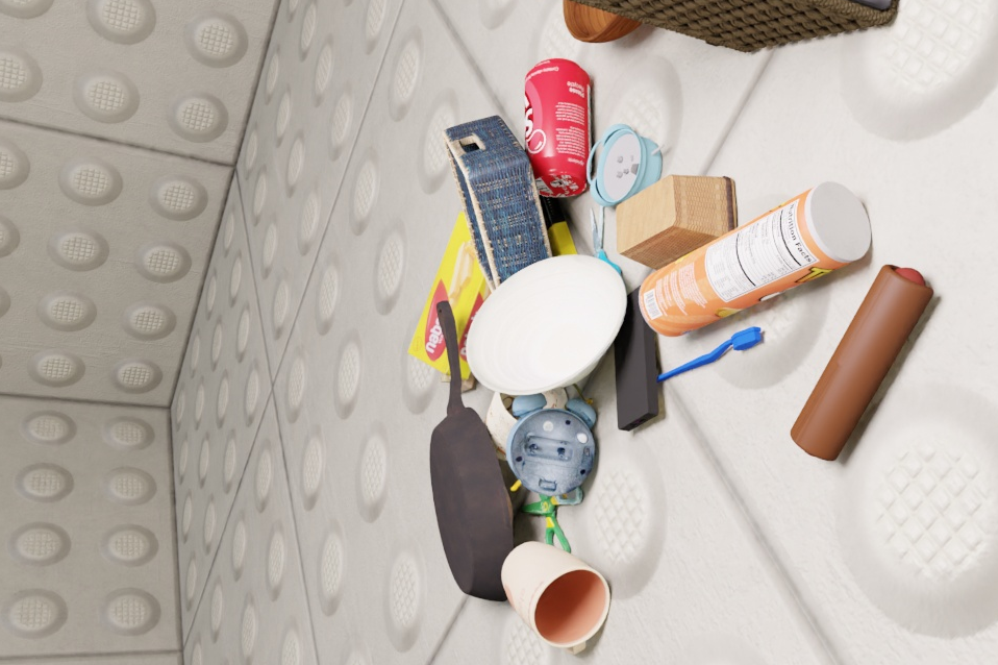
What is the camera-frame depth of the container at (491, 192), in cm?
106.4
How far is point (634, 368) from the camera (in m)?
0.92
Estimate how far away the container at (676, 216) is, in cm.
87.6
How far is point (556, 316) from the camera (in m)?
0.94
